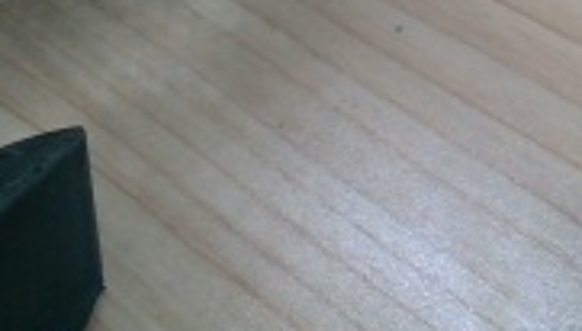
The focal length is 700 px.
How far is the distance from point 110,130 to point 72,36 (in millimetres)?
20

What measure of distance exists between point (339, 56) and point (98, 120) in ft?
0.132

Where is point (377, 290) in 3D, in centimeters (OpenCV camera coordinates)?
(1.2, 1.8, 9.9)

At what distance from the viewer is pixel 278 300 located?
0.328 feet

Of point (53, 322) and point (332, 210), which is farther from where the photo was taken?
point (332, 210)

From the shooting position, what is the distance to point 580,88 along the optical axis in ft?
0.360

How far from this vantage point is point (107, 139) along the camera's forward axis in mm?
112

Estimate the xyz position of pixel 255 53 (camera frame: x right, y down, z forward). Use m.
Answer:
(-0.006, -0.019, 0.117)

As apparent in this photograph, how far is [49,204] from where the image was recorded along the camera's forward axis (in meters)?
0.077

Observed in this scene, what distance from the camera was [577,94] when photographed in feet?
0.359

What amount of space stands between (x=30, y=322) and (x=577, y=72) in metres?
0.088

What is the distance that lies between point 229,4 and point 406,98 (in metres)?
0.035

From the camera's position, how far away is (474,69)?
113 mm

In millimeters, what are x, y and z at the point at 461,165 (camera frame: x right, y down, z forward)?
(26, 0, 106)

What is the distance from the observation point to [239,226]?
105 mm

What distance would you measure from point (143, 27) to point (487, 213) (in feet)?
0.214

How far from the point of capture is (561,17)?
11.6cm

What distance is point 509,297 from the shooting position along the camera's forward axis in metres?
0.098

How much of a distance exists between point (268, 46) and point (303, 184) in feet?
0.085

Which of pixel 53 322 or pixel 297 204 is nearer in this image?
pixel 53 322
